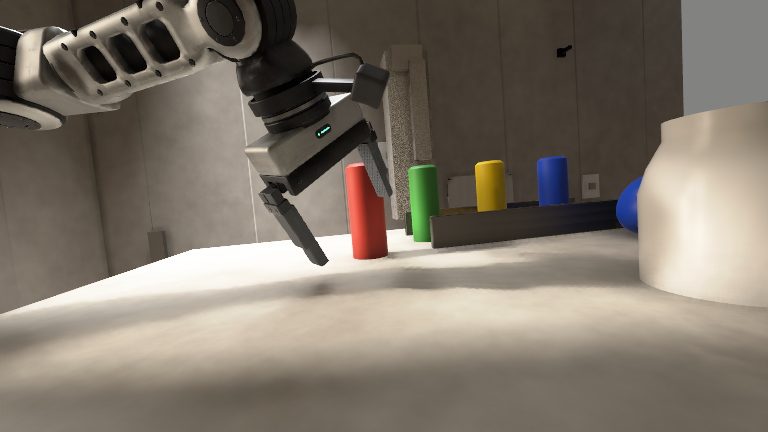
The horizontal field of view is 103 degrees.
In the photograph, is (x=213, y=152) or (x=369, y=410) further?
(x=213, y=152)

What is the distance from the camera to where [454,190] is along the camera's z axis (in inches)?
86.08

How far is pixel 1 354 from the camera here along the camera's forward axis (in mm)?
208

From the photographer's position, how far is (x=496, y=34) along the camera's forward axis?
7.205ft

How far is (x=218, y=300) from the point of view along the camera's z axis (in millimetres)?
292

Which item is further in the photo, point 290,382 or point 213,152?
point 213,152

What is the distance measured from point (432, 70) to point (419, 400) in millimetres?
2307

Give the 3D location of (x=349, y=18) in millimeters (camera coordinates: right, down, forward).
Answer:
(-228, -1306, 2033)

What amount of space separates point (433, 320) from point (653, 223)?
181mm

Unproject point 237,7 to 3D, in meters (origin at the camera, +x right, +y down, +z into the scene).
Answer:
(-0.099, -0.141, 0.208)

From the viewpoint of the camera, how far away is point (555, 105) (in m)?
2.293

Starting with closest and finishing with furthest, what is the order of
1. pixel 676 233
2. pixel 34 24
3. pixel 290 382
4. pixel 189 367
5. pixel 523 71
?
pixel 290 382, pixel 189 367, pixel 676 233, pixel 34 24, pixel 523 71

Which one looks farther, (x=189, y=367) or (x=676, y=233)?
(x=676, y=233)

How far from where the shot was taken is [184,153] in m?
1.917

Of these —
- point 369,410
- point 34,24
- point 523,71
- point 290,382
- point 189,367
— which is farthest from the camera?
point 523,71

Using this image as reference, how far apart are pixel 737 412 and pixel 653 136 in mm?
3159

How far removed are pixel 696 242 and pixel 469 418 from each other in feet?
0.672

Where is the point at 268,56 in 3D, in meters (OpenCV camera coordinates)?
(-0.087, -0.120, 0.232)

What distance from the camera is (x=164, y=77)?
0.857 feet

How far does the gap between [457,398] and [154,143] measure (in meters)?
2.334

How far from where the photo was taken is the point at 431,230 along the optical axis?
1.542ft

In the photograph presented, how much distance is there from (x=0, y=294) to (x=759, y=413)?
2.105 m

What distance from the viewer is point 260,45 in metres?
0.229
